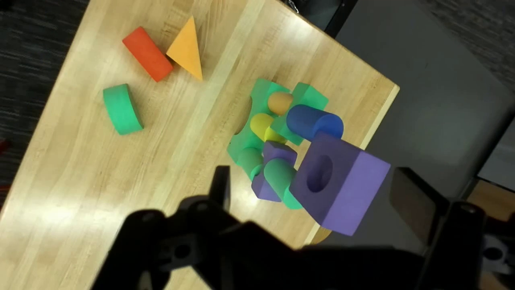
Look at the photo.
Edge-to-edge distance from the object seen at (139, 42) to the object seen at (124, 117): 0.04 m
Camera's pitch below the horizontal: 64°
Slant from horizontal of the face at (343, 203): 5°
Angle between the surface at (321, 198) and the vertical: 0°
